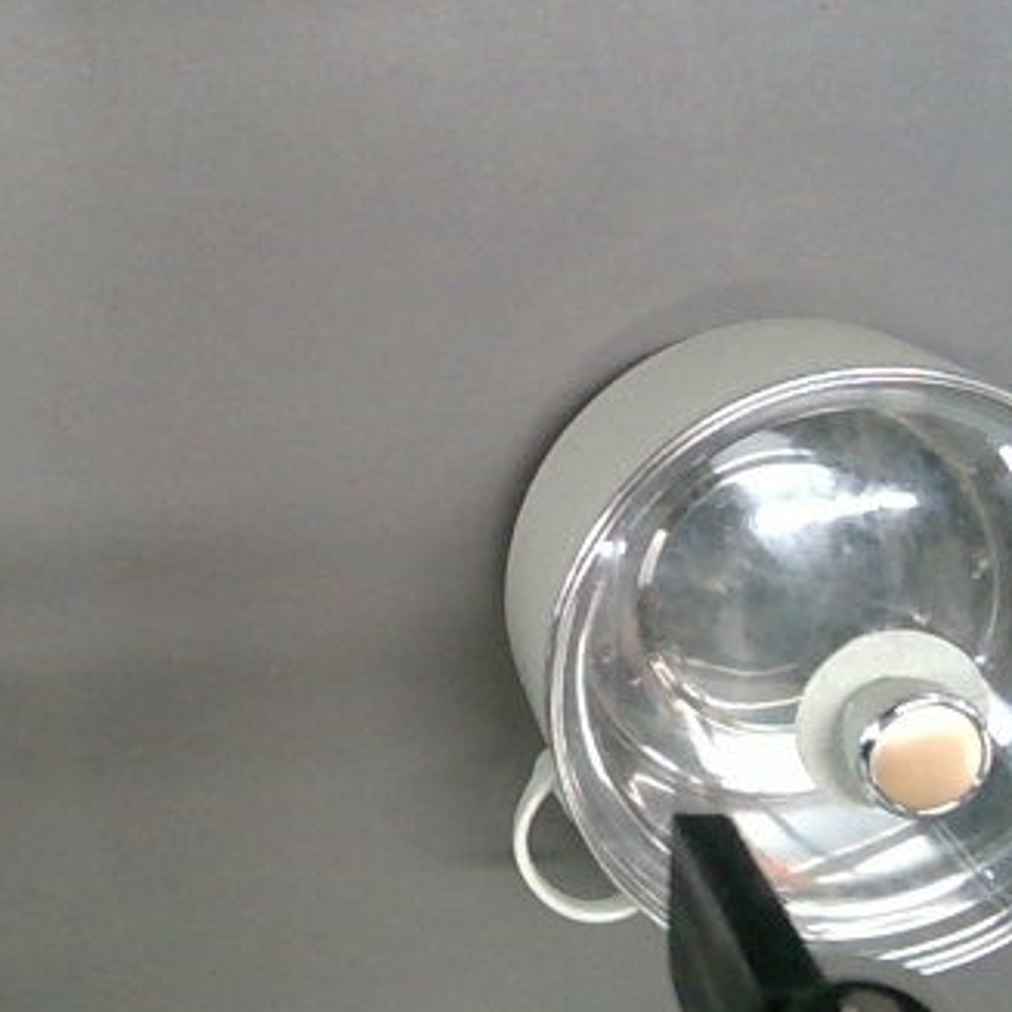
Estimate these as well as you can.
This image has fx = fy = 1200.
Hey, how wide's the round knob @ column 926, row 753? Reply in plain English. Close to 4 cm.
